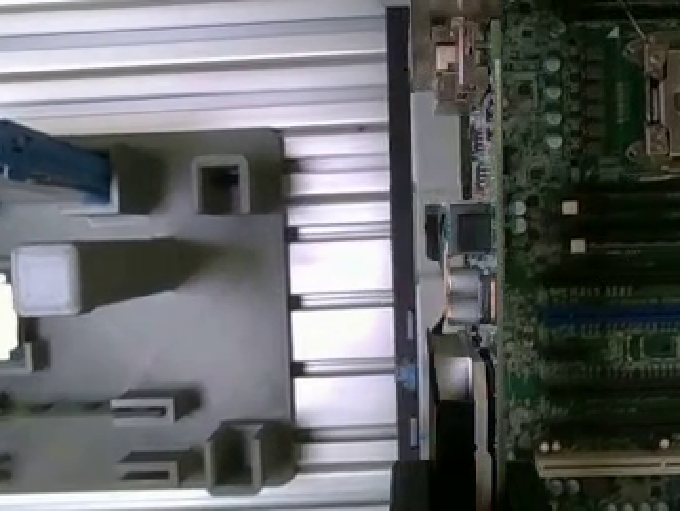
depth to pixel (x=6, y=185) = 36.1 centimetres.
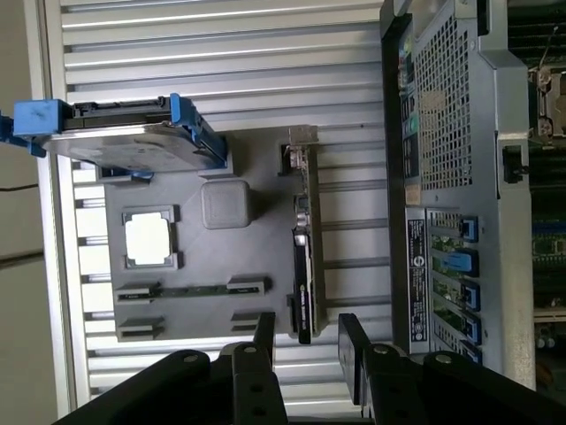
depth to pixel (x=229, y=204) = 21.1 centimetres.
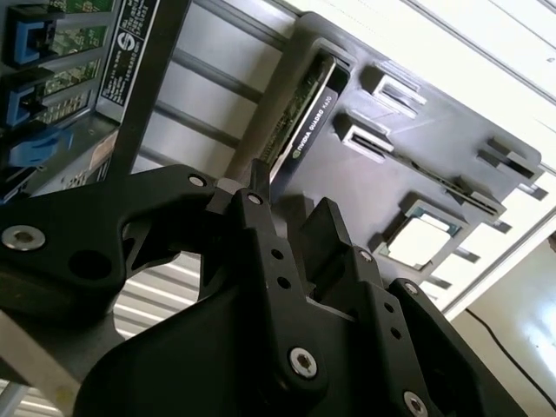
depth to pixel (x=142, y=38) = 21.0 centimetres.
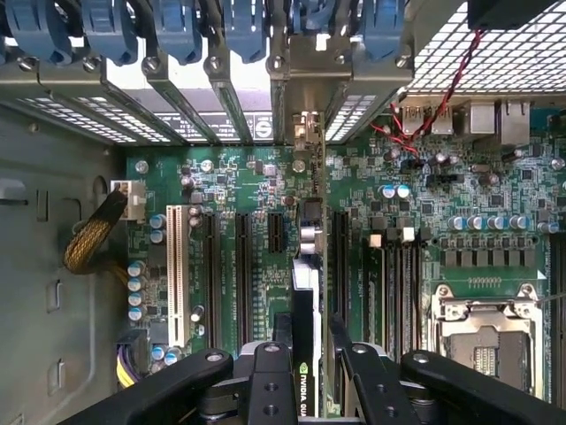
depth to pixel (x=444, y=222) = 22.4 centimetres.
